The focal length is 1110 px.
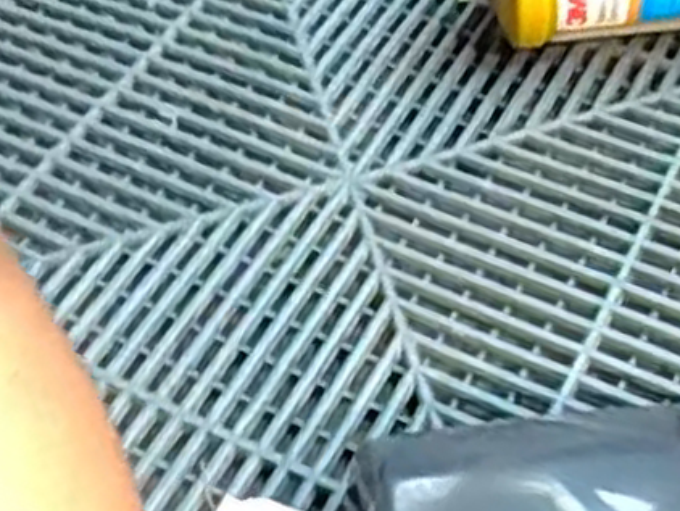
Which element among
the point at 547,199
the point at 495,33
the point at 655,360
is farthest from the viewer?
the point at 495,33

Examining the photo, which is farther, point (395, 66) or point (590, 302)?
point (395, 66)

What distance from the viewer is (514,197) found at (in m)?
0.523

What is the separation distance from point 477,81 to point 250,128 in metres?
0.120

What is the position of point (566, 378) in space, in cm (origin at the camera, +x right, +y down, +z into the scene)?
(9.6, 5.2, 46.6)

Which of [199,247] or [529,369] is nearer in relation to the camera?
[529,369]

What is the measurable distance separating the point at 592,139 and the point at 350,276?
0.457ft

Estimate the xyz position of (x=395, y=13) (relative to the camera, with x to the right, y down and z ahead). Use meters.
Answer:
(0.031, -0.134, 0.607)

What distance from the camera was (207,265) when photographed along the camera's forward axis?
1.717 ft

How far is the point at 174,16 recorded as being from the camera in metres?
0.618

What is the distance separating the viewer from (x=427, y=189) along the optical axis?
0.532 metres

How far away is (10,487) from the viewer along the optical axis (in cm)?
20.2

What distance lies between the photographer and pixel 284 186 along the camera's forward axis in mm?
540

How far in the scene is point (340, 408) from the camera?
47.3cm

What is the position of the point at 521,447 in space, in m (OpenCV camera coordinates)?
(0.063, 0.066, 0.383)

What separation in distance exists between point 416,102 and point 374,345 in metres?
0.148

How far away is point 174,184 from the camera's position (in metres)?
0.547

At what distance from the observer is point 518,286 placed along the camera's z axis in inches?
19.51

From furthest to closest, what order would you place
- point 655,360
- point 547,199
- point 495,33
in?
point 495,33 → point 547,199 → point 655,360

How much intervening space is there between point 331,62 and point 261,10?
56mm

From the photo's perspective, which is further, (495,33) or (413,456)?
(495,33)

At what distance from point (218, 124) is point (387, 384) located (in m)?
0.169

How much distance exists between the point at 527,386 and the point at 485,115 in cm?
16.0
